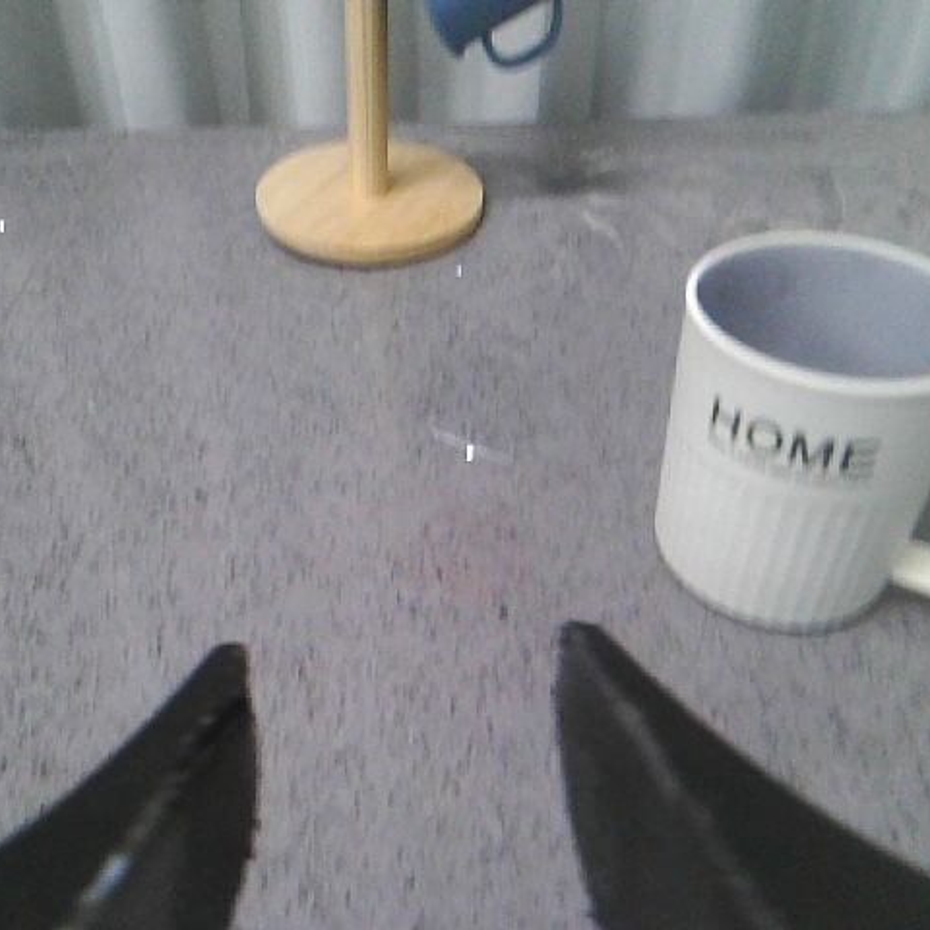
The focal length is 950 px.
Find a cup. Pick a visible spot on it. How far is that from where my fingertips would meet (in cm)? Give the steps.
Where the fingertips would meet: at (412, 704), depth ≈ 11.7 cm
Cup: at (818, 436), depth ≈ 25.7 cm
Forward = object depth - fingertip depth = 25.7 - 11.7 = 14.0 cm
Right of the fingertips ≈ 11.2 cm
Down from the fingertips ≈ -3.3 cm
Straight-line distance = sqrt(forward^2 + right^2 + down^2) = sqrt(14.0^2 + 11.2^2 + (-3.3)^2) = 18.2 cm
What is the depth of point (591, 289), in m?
0.475
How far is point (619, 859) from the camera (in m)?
0.091
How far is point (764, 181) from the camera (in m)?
0.562
